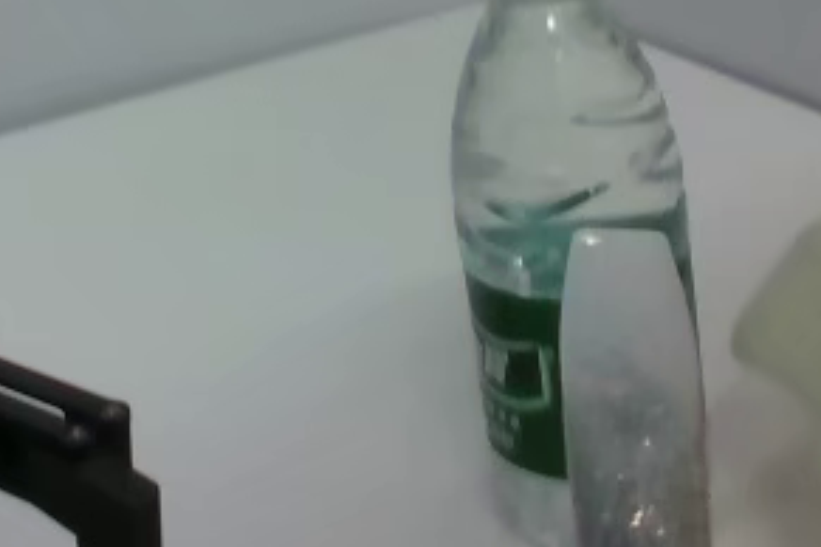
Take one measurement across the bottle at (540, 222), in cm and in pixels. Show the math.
True span ≈ 5.6 cm
Edges: (459, 230), (684, 208)
Apparent span = √((684 − 459)² + (230 − 208)²) = 226 px
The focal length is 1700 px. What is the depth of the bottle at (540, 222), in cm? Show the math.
Depth = focal length × true span / apparent span = 1700 × 5.6 / 226 = 42.1 cm
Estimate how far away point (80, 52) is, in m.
0.884
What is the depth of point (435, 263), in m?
0.650
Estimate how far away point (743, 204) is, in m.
0.655
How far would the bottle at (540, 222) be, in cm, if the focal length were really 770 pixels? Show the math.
Depth = focal length × true span / apparent span = 770 × 5.6 / 226 = 19.1 cm
